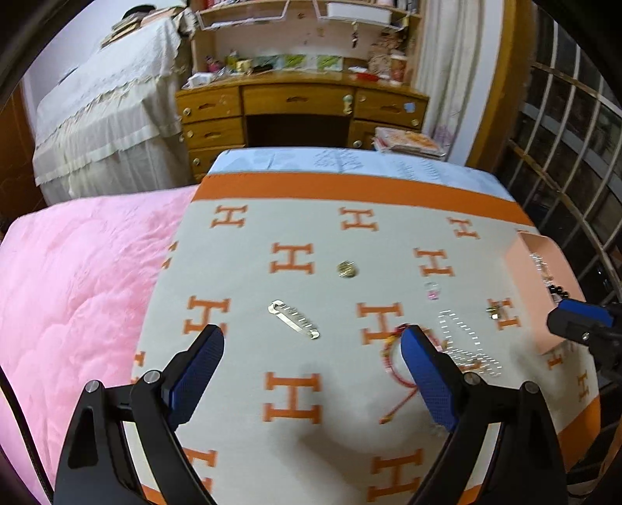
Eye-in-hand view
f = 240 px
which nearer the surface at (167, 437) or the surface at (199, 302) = surface at (167, 437)
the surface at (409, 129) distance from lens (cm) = 93.3
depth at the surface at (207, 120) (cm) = 93.0
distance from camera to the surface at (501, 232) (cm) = 31.8
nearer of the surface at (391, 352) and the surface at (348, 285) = surface at (391, 352)
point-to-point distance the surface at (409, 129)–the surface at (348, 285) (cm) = 104.4
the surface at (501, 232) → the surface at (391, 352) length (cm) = 31.6
